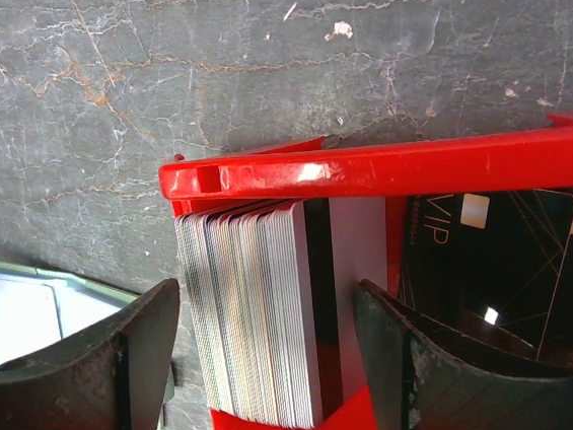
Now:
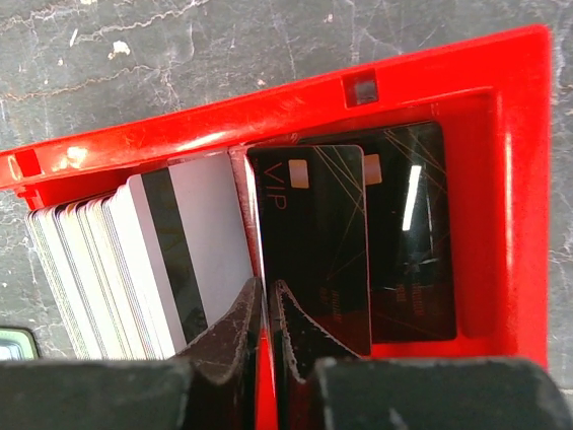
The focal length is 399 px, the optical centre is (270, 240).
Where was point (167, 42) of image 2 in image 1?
[402, 29]
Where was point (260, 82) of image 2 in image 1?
[509, 93]
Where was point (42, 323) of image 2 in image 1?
hidden
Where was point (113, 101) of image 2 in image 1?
[316, 88]
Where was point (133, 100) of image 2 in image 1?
[340, 90]
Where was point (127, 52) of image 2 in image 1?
[348, 35]
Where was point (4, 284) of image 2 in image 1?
[147, 252]
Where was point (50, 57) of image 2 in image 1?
[257, 30]
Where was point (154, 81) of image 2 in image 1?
[372, 73]
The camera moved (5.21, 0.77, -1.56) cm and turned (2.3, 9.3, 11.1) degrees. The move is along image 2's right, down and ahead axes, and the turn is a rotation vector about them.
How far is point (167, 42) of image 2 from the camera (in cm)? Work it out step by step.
Same point in image 1: (402, 29)
Lens distortion: small
With the camera's turn undone = (402, 29) rotated by (-2.3, -9.3, -11.1) degrees = (293, 41)
Parallax in x = 293 - 167 = 126 px
Pixels from centre = 293 - 270 = 23 px
Depth = (focal length · move right - pixels from centre · move ahead) / parallax = (399 · 5.21 - 23 · (-1.56)) / 126 = (2078.79 - (-35.88)) / 126 = 2114.67 / 126 = 16.8 cm
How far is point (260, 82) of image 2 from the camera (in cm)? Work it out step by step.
Same point in image 1: (509, 93)
Lens distortion: small
With the camera's turn undone = (509, 93) rotated by (-2.3, -9.3, -11.1) degrees = (398, 87)
Parallax in x = 398 - 260 = 138 px
Pixels from centre = 398 - 270 = 128 px
Depth = (focal length · move right - pixels from centre · move ahead) / parallax = (399 · 5.21 - 128 · (-1.56)) / 138 = (2078.79 - (-199.68)) / 138 = 2278.47 / 138 = 16.5 cm
